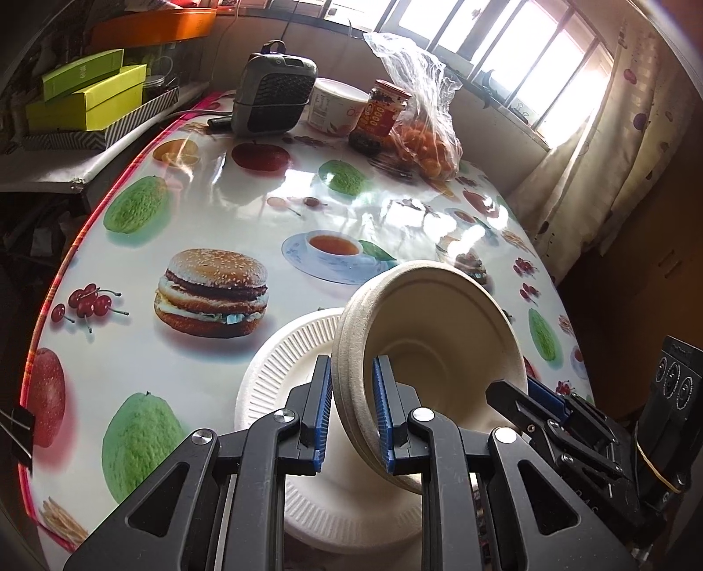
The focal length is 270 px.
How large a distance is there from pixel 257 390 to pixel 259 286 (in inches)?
3.78

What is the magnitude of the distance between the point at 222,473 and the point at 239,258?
0.190 m

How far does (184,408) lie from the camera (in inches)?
5.62

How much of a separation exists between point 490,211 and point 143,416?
63.3 centimetres

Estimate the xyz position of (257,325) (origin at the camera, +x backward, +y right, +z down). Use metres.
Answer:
(-0.196, -0.070, 0.023)

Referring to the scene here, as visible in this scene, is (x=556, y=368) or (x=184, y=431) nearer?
(x=184, y=431)

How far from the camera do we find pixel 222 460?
0.062 meters

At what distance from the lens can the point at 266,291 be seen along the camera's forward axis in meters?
0.214

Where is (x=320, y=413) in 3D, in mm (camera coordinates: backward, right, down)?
(-81, -9, 38)

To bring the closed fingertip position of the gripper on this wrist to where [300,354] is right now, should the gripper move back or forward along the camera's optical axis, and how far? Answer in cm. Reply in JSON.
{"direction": "forward", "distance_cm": 4.3}

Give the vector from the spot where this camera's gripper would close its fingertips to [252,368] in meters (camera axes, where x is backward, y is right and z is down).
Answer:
(-0.020, -0.058, 0.009)

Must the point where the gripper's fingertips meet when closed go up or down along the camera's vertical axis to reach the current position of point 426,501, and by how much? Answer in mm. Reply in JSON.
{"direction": "down", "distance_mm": 20}

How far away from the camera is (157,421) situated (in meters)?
0.129

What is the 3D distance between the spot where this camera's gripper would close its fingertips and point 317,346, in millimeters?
56

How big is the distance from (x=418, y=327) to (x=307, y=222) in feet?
0.553

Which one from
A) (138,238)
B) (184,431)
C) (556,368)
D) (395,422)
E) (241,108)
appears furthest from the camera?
(556,368)

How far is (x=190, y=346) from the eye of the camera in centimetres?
16.7

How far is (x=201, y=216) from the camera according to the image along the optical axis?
0.229 meters

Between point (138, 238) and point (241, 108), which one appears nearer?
point (138, 238)

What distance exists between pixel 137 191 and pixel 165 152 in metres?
0.087

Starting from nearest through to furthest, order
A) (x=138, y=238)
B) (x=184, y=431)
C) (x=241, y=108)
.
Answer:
(x=184, y=431)
(x=138, y=238)
(x=241, y=108)

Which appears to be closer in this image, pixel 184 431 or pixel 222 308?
pixel 184 431

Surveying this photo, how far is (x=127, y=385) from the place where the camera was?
0.131 m

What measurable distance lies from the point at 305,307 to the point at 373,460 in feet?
0.475

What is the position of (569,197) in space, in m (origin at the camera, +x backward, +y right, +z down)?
(-0.496, 0.576, -0.254)

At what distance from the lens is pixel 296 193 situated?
297 millimetres

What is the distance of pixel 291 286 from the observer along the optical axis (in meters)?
0.226
